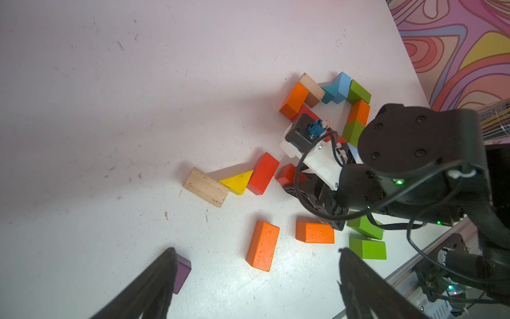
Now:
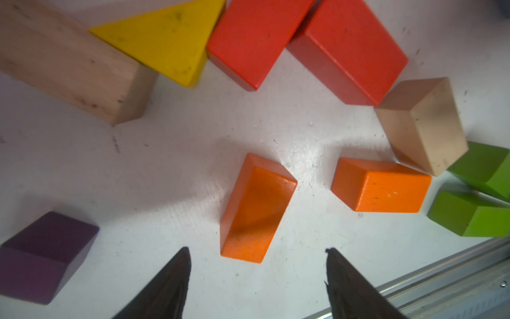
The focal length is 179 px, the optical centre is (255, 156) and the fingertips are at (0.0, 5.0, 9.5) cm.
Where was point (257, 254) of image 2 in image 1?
[267, 266]
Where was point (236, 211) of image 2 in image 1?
[257, 244]
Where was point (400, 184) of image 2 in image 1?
[320, 228]
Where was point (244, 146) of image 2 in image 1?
[255, 217]
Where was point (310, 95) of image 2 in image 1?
[279, 195]
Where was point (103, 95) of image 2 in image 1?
[219, 198]
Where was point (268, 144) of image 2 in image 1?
[265, 216]
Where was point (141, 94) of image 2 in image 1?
[224, 197]
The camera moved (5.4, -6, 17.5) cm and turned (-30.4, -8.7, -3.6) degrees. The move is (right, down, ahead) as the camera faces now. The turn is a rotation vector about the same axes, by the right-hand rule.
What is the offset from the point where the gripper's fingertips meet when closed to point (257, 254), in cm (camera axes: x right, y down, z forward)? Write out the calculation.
Match in image 1: (267, 266)
Lens distortion: small
With the camera's turn undone = (267, 266) rotated by (30.4, 8.7, 3.6) degrees = (288, 162)
Parallax in y = 162 - 254 = -92 px
Pixels from centre = 162 - 156 = 6 px
Depth = (focal length * move down - pixels from centre * move ahead) / parallax = (179 * (-6) - 6 * 17.5) / (-92) = (-1074 - 105) / (-92) = -1179 / (-92) = 12.8 cm
Right of the camera ~ 0.2 cm
Down from the camera ~ 6.6 cm
From the fingertips = (right, down, depth) - fingertips = (0.2, 6.6, 12.8) - (0.0, 5.0, 9.5) = (0.2, 1.6, 3.3) cm
Is that point where the fingertips would close? no
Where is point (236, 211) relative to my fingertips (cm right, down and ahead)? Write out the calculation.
Match in image 1: (257, 244)
Lens distortion: small, but non-square pixels can throw off triangulation
Estimated depth ~ 10.9 cm
Right of the camera ~ -1.1 cm
Down from the camera ~ 3.1 cm
From the fingertips = (right, down, depth) - fingertips = (-1.1, 3.1, 10.9) - (0.0, 5.0, 9.5) = (-1.1, -1.9, 1.4) cm
Is that point where the fingertips would close? no
